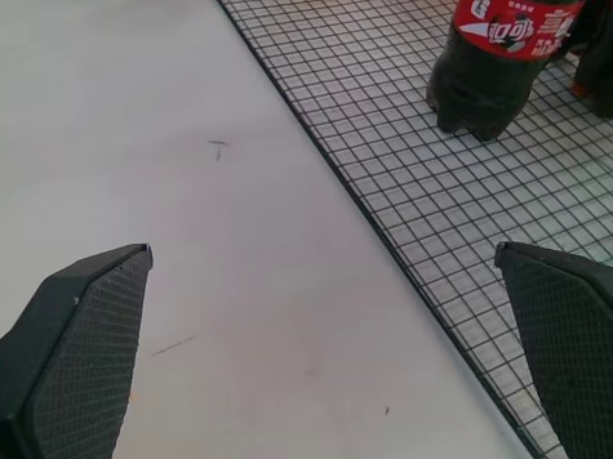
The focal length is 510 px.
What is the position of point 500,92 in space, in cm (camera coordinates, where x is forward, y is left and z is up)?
(30.0, -11.3, 8.0)

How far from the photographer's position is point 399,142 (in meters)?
0.32

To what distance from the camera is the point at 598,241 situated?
0.29 m

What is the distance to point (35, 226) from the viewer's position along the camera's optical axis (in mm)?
247

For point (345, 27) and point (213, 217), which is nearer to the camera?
point (213, 217)

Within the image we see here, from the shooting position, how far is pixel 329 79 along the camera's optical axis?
354 millimetres

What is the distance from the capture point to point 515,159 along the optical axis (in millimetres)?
327

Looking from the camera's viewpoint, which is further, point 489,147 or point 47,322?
point 489,147

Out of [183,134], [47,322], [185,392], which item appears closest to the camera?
[47,322]

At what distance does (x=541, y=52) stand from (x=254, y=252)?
190 millimetres

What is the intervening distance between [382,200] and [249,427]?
14.4 cm

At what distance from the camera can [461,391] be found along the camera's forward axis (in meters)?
0.23

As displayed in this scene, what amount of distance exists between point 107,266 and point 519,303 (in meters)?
0.07

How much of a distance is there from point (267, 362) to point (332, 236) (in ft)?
0.26

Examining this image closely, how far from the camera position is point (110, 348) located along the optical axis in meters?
0.08

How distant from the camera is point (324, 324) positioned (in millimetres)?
238

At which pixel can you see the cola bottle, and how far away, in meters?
[505, 23], 0.270 meters

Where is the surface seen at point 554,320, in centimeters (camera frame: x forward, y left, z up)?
(8.4, -4.0, -1.5)
